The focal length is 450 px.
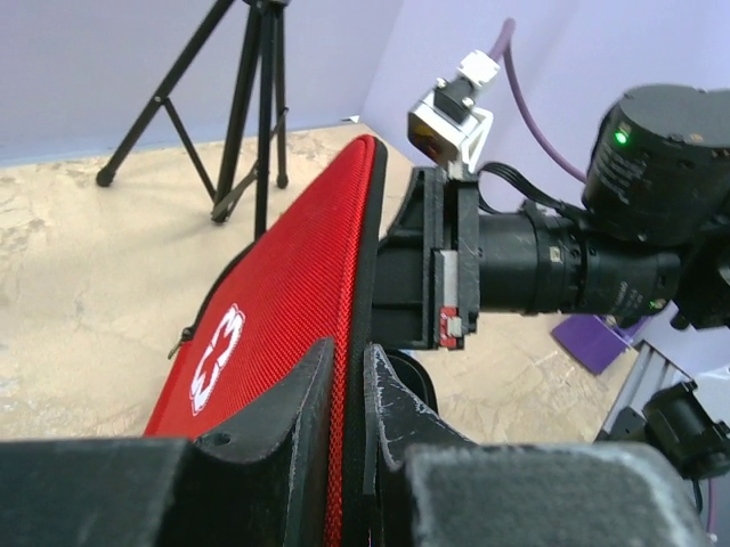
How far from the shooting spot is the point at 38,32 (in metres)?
0.49

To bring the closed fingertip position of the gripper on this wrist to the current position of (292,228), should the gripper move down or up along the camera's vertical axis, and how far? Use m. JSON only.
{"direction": "up", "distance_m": 0.049}

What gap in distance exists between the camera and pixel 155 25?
562 millimetres

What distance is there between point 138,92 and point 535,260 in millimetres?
600

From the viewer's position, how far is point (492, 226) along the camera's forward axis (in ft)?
0.78

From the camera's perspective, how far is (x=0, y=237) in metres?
0.45

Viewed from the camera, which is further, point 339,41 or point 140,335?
point 339,41

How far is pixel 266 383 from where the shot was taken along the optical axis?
0.515 feet

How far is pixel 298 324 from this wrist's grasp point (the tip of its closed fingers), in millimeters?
27

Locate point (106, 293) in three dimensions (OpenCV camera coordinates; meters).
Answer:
(-0.273, 0.017, 0.453)

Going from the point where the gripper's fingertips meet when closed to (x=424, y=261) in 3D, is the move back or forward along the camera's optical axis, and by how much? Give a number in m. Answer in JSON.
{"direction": "forward", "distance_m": 0.086}

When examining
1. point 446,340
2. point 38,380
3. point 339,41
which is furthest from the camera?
point 339,41

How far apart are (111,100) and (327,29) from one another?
384 mm

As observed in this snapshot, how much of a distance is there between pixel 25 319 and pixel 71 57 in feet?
1.06

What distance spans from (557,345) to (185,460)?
2.328 feet

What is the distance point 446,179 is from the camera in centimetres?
23.6

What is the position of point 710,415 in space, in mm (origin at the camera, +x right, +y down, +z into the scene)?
(334, 137, 435)

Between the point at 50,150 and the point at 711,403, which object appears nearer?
the point at 711,403

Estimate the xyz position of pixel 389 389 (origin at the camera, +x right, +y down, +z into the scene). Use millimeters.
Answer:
(4, 25, 100)

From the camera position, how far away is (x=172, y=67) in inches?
17.65

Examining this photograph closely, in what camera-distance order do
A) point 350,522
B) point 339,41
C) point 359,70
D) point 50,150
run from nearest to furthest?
point 350,522
point 50,150
point 339,41
point 359,70

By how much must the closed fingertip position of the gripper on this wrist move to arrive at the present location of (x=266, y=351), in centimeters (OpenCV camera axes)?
(-3.3, 0.4, 2.4)

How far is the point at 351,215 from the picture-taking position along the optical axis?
0.591ft

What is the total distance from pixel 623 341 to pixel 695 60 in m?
0.40

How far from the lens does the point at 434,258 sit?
0.23 metres

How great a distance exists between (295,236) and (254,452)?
15.9 centimetres

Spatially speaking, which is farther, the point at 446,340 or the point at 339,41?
the point at 339,41
